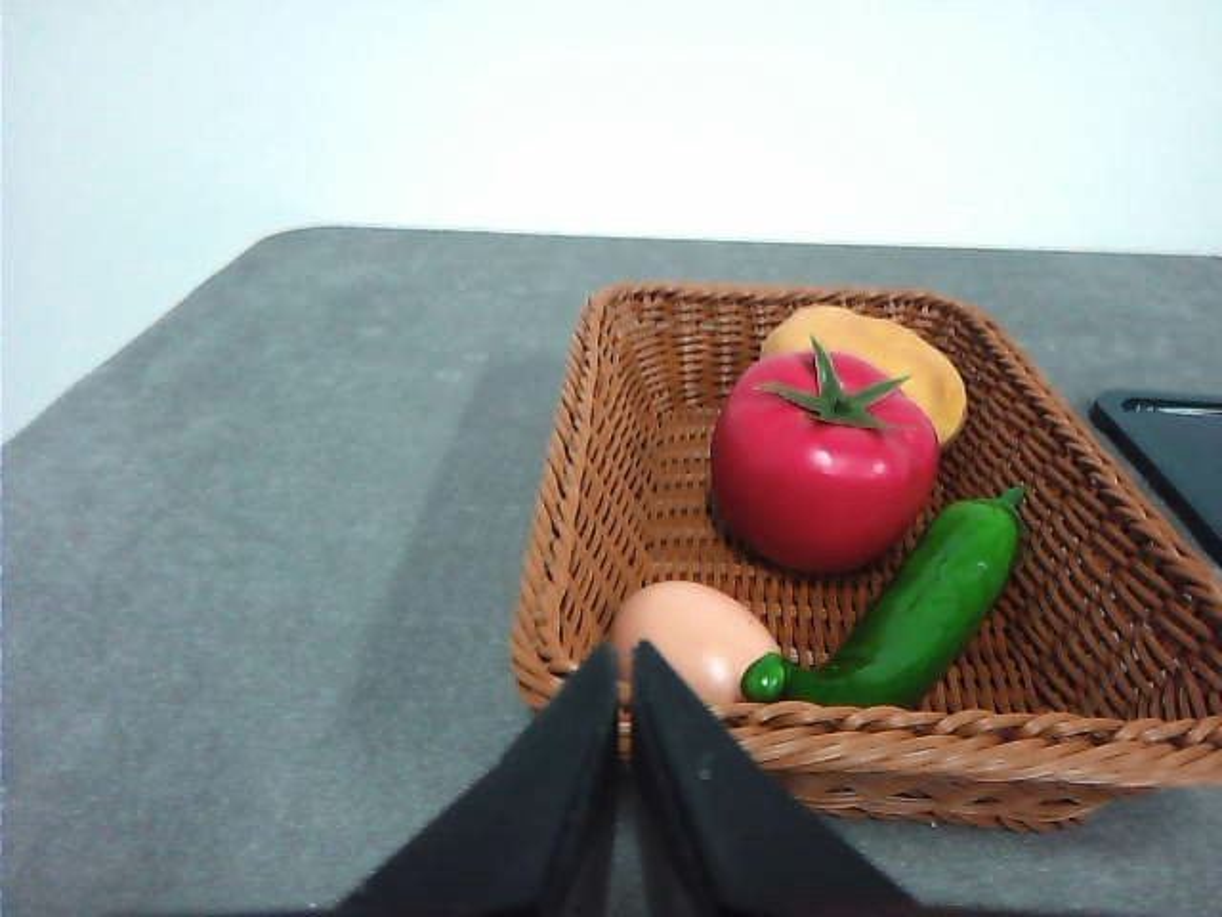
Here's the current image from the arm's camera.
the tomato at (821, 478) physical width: 7.7 cm
